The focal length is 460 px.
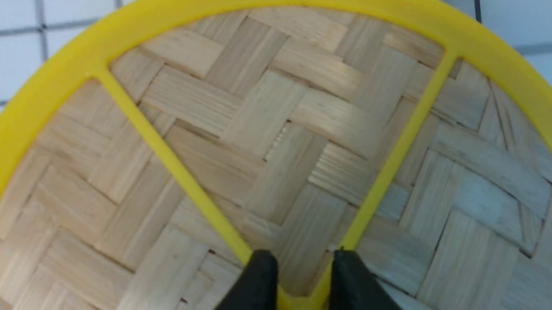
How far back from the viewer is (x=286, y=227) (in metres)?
0.124

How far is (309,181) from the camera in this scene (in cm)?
12.7

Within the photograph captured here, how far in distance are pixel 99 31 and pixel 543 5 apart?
20.3 centimetres

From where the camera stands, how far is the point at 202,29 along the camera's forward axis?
5.77 inches

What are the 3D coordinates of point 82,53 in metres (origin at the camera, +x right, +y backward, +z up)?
(-0.059, -0.147, 0.031)

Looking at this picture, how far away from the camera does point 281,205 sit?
12.6 cm

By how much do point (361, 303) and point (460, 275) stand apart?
0.159 feet

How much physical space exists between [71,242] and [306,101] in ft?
0.256

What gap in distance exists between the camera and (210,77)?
140 millimetres

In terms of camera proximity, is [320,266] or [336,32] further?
[336,32]

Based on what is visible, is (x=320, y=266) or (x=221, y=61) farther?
(x=221, y=61)

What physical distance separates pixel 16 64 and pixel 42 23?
1.11 inches

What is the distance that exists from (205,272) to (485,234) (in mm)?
78

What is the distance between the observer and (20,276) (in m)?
0.133

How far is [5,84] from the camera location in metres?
0.274

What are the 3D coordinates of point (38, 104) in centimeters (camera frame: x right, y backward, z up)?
(-7.2, -14.4, 1.5)

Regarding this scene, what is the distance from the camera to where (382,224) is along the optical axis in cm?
12.5

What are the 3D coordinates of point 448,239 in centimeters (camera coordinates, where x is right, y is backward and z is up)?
(4.8, -12.5, -2.3)

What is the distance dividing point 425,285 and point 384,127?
45 mm

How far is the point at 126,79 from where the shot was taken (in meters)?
0.144
